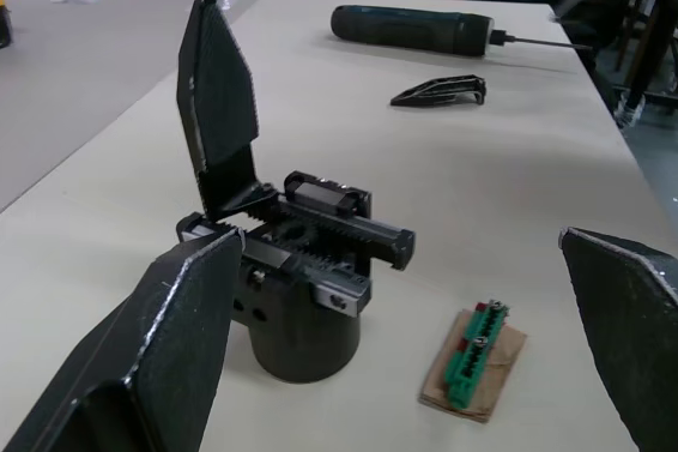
Would nudging the camera rightward bring the cardboard scrap seen at (508, 344) closer to the middle of the view? Answer: yes
For a grab at the centre of this view, which way should the robot correct to get the cardboard scrap seen at (508, 344), right or left? Answer: right
